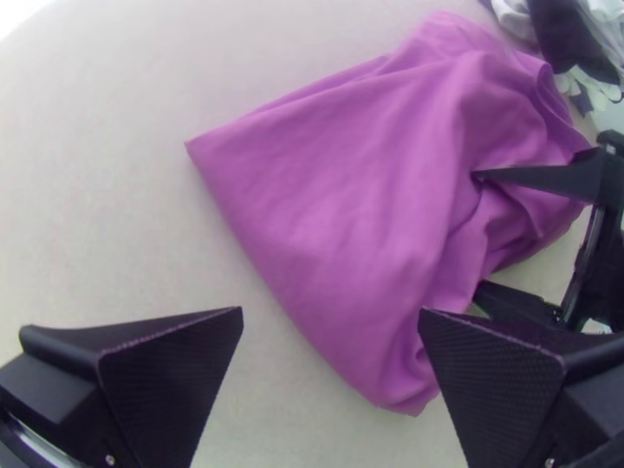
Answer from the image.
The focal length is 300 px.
How far is the surface at (399, 30) from the surface at (388, 341)? Answer in a sentence.
Measured in 3D, the distance from the surface at (399, 30) to the surface at (388, 341) is 0.223 metres.
If you measured straight from the surface at (500, 27) to the surface at (331, 293) with a ruler, what would you get? Answer in a sentence.
The surface at (500, 27) and the surface at (331, 293) are 0.396 metres apart.
Which of the surface at (177, 70) and the surface at (399, 30) is at the greater distance from the camera? Answer in a sentence.
Comparing how far the surface at (177, 70) and the surface at (399, 30) are from the camera, the farther is the surface at (399, 30).
Is the surface at (500, 27) or is the surface at (374, 442) the farther one from the camera? Answer in a sentence.
Between the surface at (500, 27) and the surface at (374, 442), the one lying at greater depth is the surface at (500, 27).
does the camera sit more than 0.3 metres from the surface at (171, 198)
No
Compute the norm of the vector from the surface at (171, 198) to the surface at (177, 70). Answer in a sentence.
The vector from the surface at (171, 198) to the surface at (177, 70) has a length of 0.074 metres.
